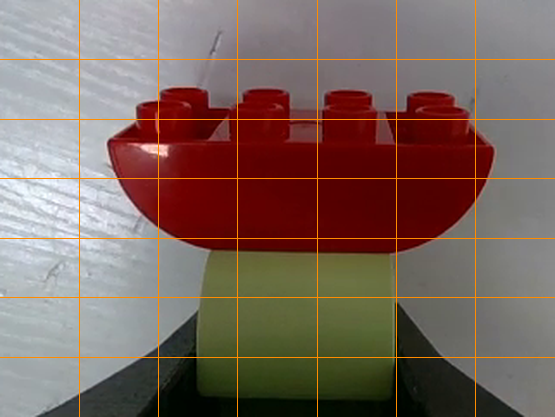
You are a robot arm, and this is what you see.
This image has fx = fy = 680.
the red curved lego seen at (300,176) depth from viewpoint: 0.112 m.
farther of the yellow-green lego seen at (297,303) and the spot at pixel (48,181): The spot at pixel (48,181).
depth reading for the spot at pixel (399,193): 0.113 m.
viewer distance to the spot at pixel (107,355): 0.180 m.
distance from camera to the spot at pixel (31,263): 0.173 m.
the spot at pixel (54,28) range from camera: 0.158 m.
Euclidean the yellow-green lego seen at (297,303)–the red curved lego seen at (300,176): 0.021 m.
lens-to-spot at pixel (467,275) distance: 0.178 m.
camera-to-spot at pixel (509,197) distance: 0.173 m.
